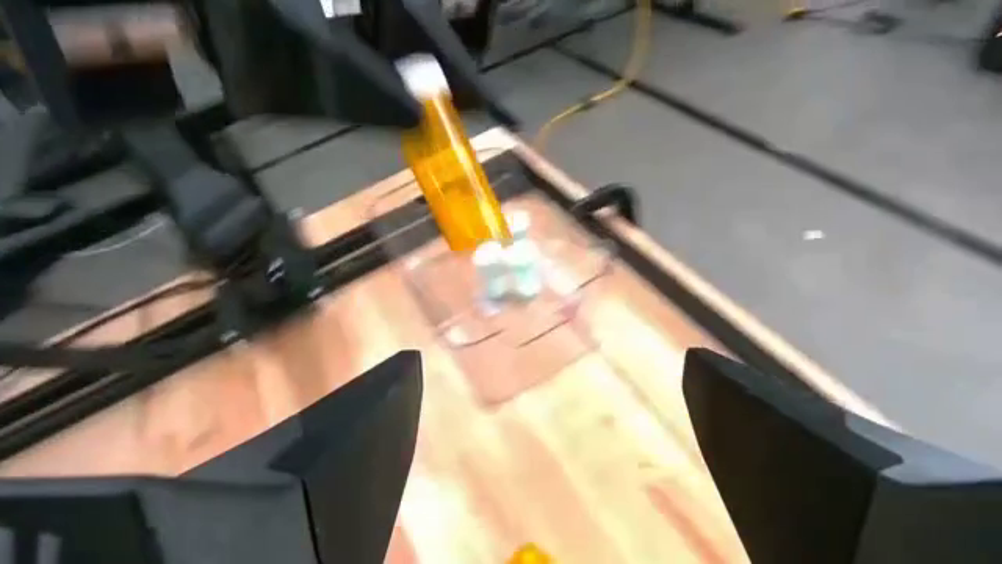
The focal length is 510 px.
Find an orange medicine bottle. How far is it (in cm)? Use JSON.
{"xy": [440, 155], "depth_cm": 19.0}
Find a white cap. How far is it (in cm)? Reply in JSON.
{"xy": [432, 85], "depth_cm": 18.4}
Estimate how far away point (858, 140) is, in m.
1.92
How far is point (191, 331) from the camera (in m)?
0.60
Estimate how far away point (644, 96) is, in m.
2.44
